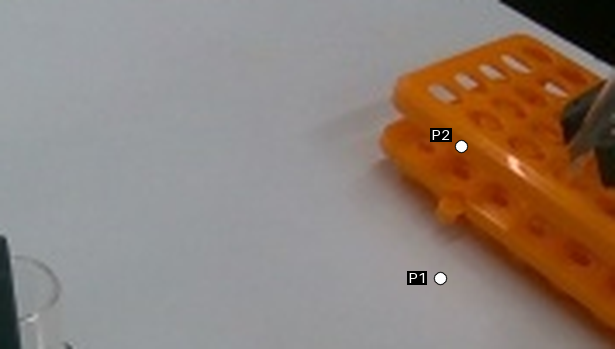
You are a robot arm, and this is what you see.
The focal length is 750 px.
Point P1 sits 32.3 centimeters from the camera.
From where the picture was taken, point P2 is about 33.0 centimeters away.
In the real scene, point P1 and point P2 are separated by 5.8 centimeters, point to point.
